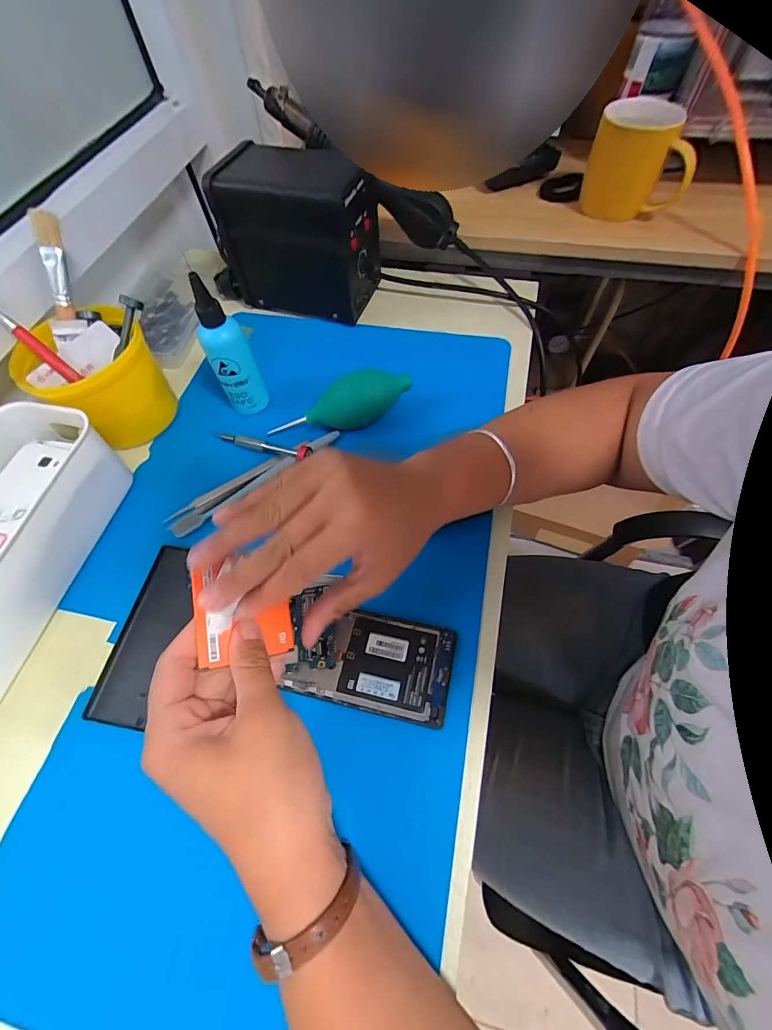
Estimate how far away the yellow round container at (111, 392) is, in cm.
39.5
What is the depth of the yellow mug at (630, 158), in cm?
48.1
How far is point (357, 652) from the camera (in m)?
0.30
